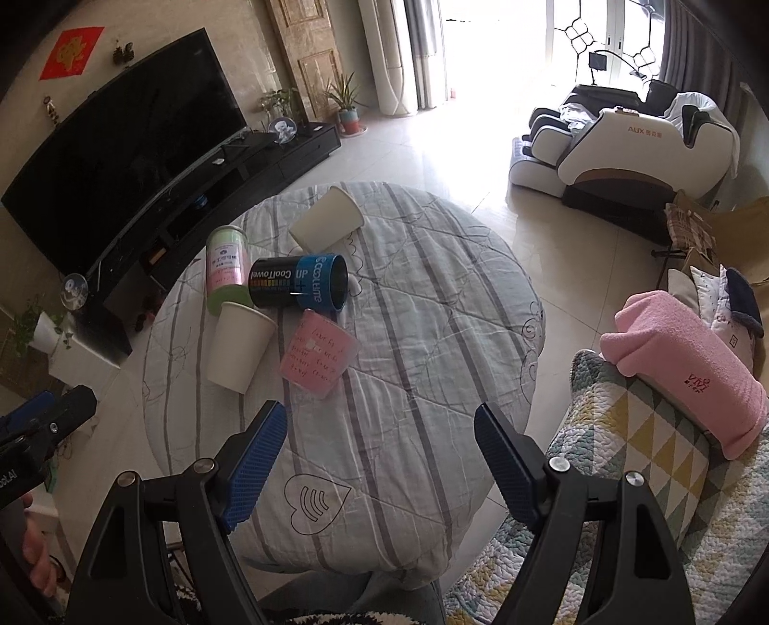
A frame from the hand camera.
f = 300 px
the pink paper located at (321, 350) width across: 5.7cm
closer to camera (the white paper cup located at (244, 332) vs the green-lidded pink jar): the white paper cup
